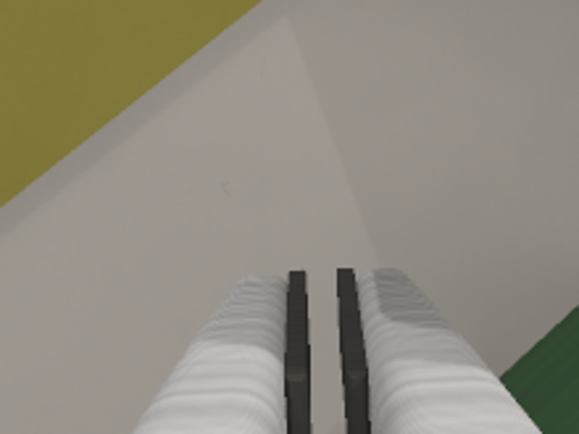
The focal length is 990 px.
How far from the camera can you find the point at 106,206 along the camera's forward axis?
13.7 cm

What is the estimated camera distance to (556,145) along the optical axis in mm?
134

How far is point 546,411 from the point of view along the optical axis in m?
0.131

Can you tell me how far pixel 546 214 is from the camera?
13.8 cm

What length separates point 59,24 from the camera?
0.127 metres

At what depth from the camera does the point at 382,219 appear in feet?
0.452
